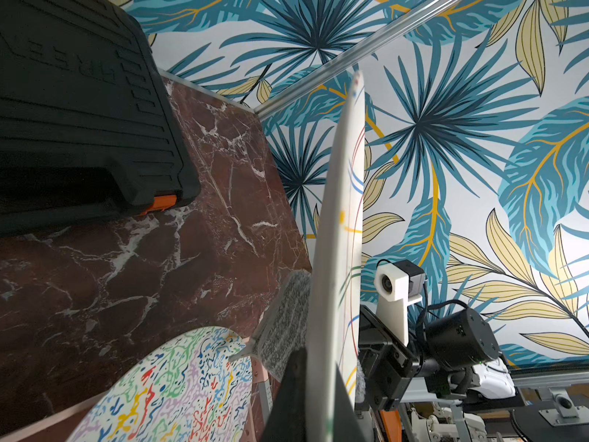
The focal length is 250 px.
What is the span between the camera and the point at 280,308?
0.260 metres

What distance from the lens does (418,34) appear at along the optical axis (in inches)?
26.44

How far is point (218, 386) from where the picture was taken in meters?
0.334

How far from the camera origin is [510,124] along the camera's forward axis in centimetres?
61.8

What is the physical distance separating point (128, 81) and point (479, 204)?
82.9 centimetres

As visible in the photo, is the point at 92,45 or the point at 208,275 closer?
the point at 92,45

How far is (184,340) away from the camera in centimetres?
27.4

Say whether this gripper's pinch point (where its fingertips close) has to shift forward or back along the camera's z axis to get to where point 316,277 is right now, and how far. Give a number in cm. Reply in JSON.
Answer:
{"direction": "back", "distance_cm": 1.9}

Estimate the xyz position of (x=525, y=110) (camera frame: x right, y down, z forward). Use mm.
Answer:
(600, -269, 601)

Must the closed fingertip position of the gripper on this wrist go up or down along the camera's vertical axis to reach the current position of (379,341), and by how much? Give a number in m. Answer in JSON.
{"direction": "down", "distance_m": 0.076}

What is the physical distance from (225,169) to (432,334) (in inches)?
20.15

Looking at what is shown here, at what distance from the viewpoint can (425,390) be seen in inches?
20.20

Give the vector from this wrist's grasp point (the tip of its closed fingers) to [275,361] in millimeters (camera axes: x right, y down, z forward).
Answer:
(-25, 88, 166)

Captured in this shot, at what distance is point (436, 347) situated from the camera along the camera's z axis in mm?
298

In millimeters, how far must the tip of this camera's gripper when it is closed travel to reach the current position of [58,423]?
228

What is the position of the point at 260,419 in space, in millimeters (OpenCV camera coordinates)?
(-50, 283, 383)

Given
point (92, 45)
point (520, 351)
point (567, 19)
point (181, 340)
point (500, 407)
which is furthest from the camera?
point (520, 351)

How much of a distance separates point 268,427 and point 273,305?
0.686ft

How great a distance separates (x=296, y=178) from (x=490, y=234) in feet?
2.031

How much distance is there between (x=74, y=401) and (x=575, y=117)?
104.7 centimetres

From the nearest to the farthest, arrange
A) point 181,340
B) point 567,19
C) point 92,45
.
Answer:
point 181,340
point 92,45
point 567,19

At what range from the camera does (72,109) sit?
0.891 ft

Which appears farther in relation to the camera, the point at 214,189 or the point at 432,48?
the point at 432,48

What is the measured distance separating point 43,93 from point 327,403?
13.89 inches

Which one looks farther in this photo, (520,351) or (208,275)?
(520,351)

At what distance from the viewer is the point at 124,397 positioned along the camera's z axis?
0.230 meters

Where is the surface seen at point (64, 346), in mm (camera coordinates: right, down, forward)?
(-237, 122, 273)
